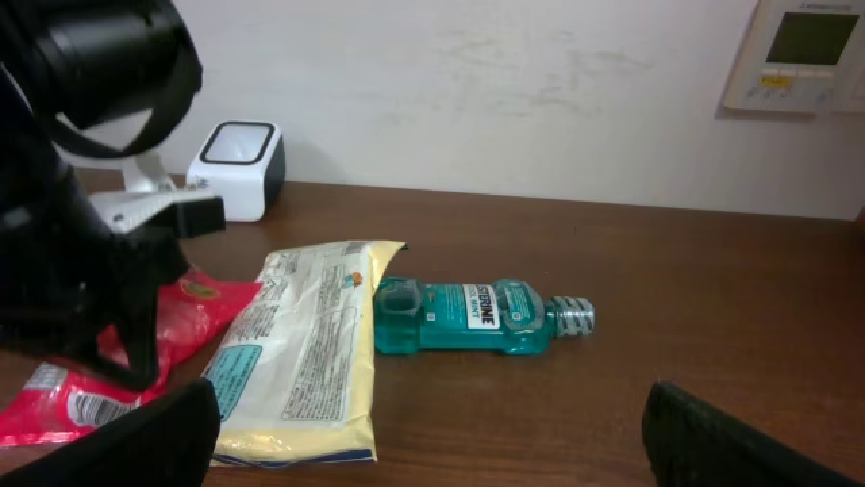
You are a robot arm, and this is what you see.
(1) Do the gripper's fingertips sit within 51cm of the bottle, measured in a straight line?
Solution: Yes.
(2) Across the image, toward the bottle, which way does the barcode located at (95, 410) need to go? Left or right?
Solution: Right.
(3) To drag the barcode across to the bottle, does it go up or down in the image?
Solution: Up.
